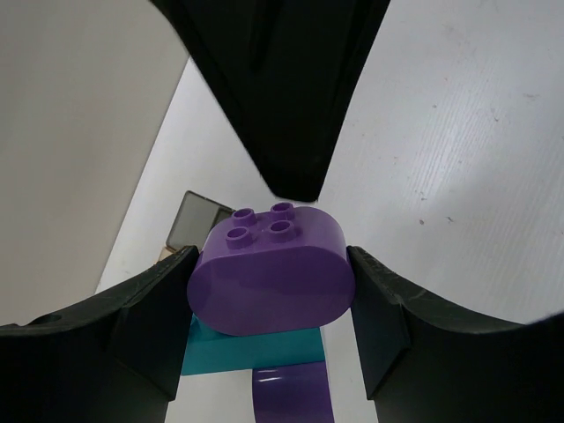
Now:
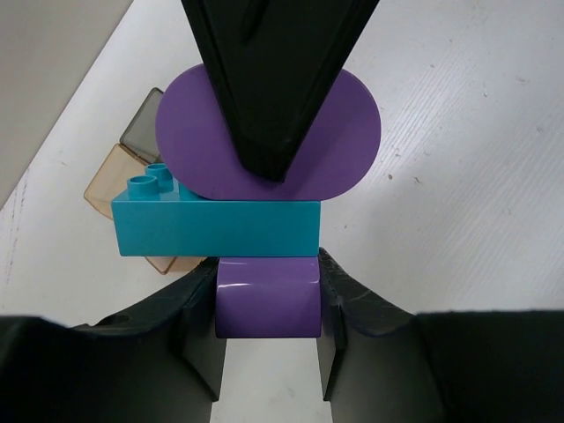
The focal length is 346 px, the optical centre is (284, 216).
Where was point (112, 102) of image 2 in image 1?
[158, 209]
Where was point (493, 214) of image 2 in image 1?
[543, 237]
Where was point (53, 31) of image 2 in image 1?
[104, 164]
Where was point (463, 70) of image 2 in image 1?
[467, 102]
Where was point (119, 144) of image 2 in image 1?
[166, 247]
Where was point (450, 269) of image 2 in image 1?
[513, 306]
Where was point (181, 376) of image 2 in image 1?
on the gripper
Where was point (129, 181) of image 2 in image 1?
hidden
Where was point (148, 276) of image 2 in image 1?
hidden
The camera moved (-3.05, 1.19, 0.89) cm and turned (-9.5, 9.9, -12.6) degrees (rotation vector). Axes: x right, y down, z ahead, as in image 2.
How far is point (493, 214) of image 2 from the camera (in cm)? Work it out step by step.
Same point in image 1: (543, 237)
Lens distortion: small
With the camera's turn undone = (543, 237) rotated by (9.5, -9.9, 12.6) degrees = (455, 225)
Shift in x = 455 - 493 = -38 px
Pixels from centre = 455 - 284 = 171 px
Depth = (focal length * move right - pixels from centre * move ahead) / shift = (346 * (-3.05) - 171 * 0.89) / (-38) = (-1055.3 - 152.19) / (-38) = -1207.49 / (-38) = 31.8 cm
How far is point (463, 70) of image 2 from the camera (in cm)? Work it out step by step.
Same point in image 1: (467, 102)
Lens distortion: small
With the camera's turn undone = (467, 102) rotated by (9.5, -9.9, 12.6) degrees = (430, 83)
Shift in x = 430 - 463 = -33 px
Pixels from centre = 430 - 284 = 146 px
Depth = (focal length * move right - pixels from centre * move ahead) / shift = (346 * (-3.05) - 146 * 0.89) / (-33) = (-1055.3 - 129.94) / (-33) = -1185.24 / (-33) = 35.9 cm
